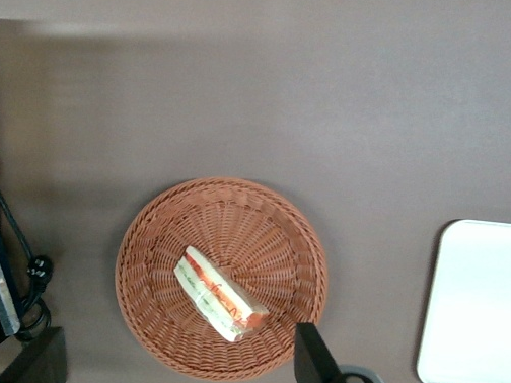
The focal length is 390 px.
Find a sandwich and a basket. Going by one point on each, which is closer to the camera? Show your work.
Sandwich: pixel (220, 295), depth ≈ 49.6 cm
Basket: pixel (158, 246), depth ≈ 58.1 cm
Depths: 49.6 < 58.1
Closer to the camera: sandwich
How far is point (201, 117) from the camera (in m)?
0.56
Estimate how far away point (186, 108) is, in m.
0.56
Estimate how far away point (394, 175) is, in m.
0.56
